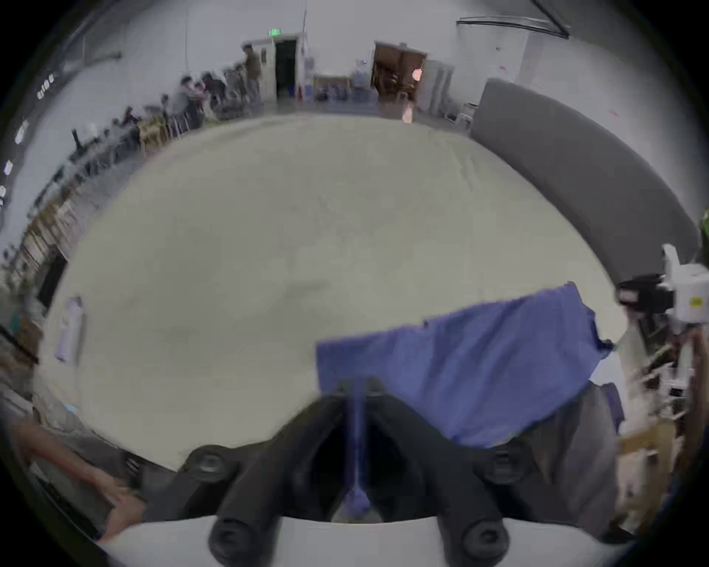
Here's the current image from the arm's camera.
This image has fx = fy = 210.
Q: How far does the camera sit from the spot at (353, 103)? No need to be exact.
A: 169 inches.
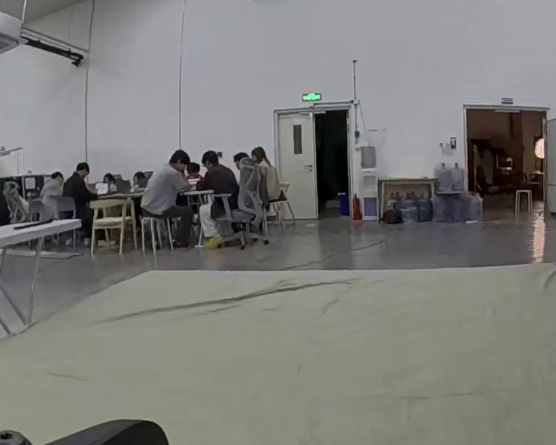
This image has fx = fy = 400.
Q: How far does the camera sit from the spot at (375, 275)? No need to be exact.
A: 52 inches.
